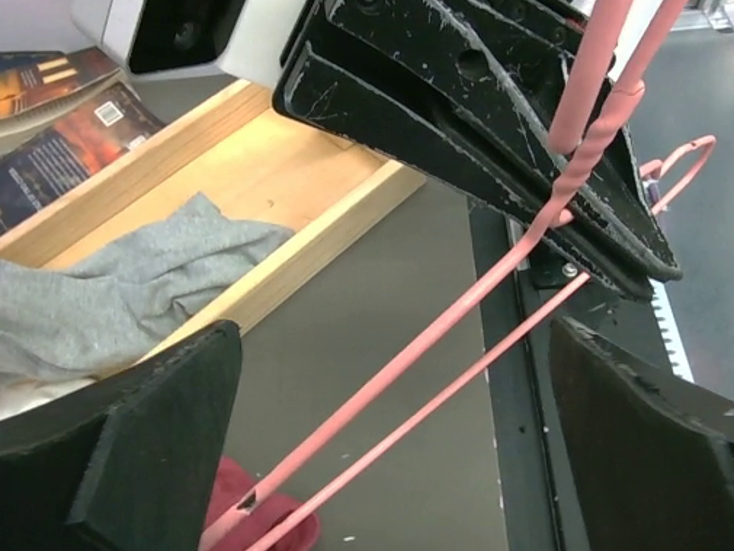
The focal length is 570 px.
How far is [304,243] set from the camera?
520 mm

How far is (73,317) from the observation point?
0.498m

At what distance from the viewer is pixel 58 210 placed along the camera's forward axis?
0.579 metres

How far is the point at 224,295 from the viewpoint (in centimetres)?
49.9

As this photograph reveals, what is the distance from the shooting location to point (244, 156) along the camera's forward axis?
0.650 m

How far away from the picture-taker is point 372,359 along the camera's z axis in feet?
1.673

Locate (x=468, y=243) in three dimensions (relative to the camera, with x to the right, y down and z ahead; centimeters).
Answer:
(10.1, -3.2, 56.2)

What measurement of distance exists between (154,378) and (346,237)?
1.520 feet

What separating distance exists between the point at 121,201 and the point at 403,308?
333mm

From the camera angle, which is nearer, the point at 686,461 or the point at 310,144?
the point at 686,461

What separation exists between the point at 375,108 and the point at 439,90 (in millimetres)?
21

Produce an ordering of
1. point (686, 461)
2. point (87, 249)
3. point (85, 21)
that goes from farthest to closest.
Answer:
point (87, 249)
point (85, 21)
point (686, 461)

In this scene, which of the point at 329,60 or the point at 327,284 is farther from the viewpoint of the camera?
the point at 327,284

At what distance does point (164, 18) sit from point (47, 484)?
12.4 cm

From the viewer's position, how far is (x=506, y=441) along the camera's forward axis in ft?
1.524

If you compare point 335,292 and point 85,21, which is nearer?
point 85,21

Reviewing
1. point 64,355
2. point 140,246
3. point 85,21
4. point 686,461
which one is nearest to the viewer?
point 686,461

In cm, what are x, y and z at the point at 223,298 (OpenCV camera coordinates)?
(-12.5, 2.0, 49.9)

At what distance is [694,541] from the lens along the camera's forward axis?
0.249ft

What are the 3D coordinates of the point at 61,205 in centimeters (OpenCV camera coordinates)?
(-30.8, -7.1, 58.0)

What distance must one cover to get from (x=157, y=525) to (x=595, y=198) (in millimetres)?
128

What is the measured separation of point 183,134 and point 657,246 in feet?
1.877

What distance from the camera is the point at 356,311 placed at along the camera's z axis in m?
0.537
